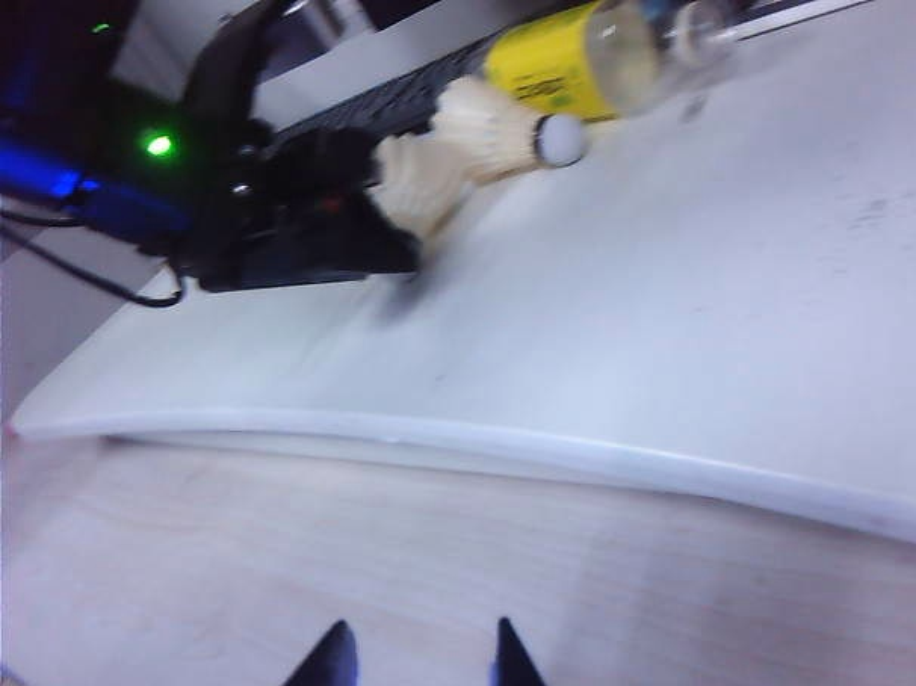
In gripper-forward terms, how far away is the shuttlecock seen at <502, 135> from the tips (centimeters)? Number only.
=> 34.0
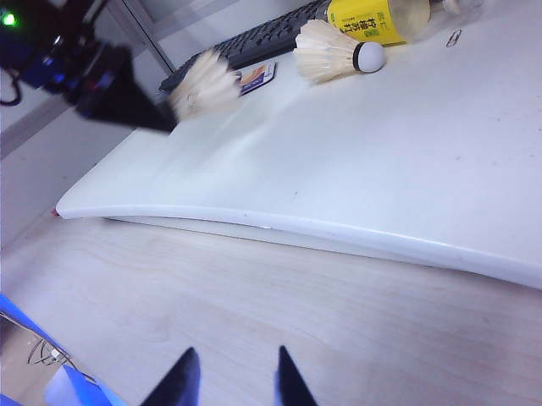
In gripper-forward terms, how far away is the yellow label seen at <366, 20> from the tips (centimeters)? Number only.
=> 36.0
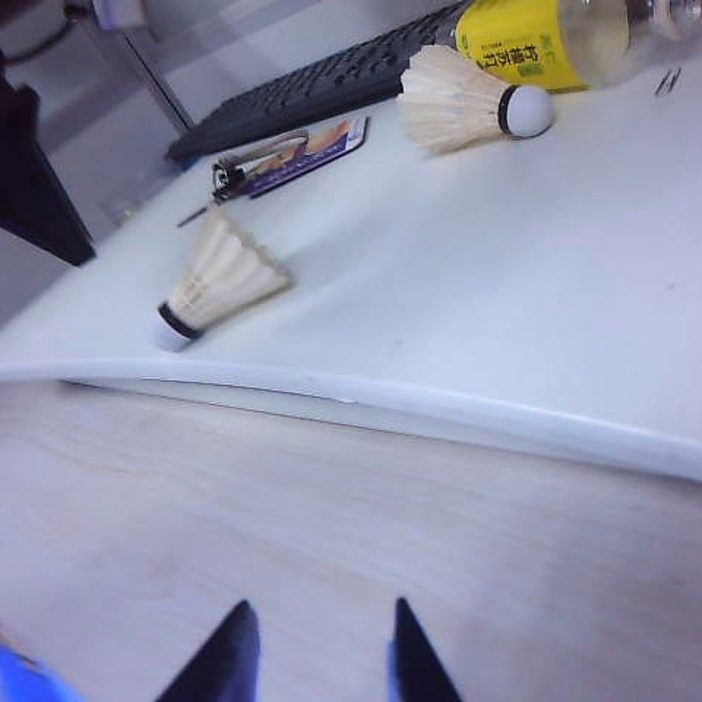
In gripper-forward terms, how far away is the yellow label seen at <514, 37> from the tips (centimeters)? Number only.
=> 36.5
